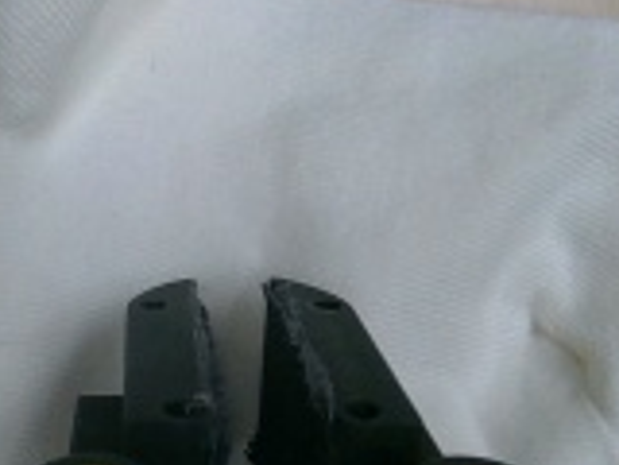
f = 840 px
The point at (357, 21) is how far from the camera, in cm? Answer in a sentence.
The point at (357, 21) lies at roughly 12.8 cm from the camera.

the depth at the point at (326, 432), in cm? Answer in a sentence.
The range from the camera to the point at (326, 432) is 7.5 cm.

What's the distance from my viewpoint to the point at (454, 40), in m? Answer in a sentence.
Relative to the camera, the point at (454, 40) sits at a depth of 0.132 m.

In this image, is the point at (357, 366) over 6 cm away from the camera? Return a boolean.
true

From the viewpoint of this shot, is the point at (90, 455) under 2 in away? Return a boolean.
false

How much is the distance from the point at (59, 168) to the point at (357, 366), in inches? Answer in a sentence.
In the real scene, the point at (59, 168) and the point at (357, 366) are separated by 2.1 in, point to point.

